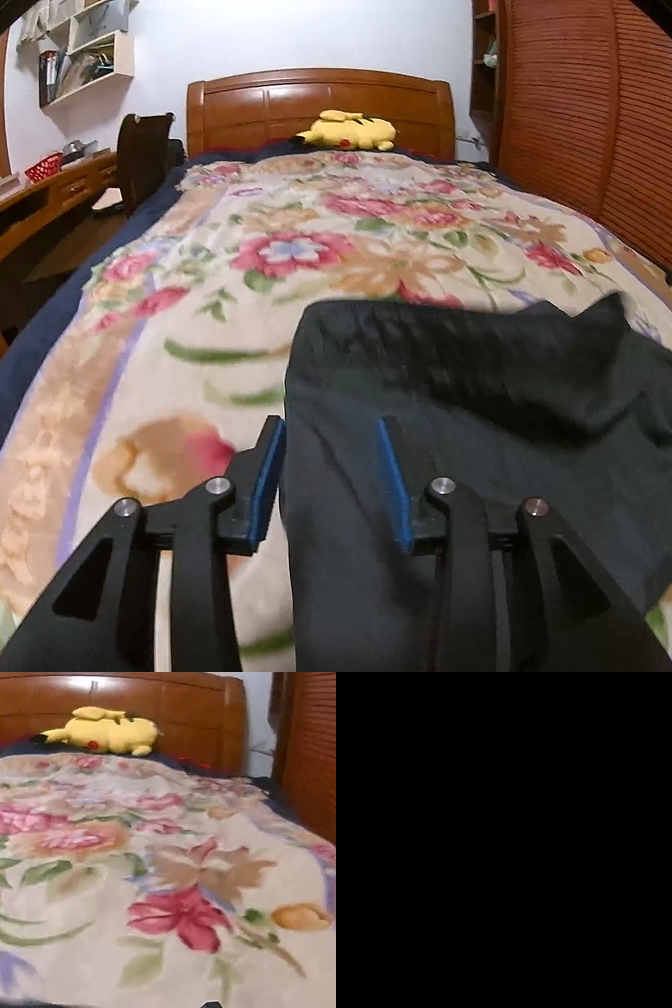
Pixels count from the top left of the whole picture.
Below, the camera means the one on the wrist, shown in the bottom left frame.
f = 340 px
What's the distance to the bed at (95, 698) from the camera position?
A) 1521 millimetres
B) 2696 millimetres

A

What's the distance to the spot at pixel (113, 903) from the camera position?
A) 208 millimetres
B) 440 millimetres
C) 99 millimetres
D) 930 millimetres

B

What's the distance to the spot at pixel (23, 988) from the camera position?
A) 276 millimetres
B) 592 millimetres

A

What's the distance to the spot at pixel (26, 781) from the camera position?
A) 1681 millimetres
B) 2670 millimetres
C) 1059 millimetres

C

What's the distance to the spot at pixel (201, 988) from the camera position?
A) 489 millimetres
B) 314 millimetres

B

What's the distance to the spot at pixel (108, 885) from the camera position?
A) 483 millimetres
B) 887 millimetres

A

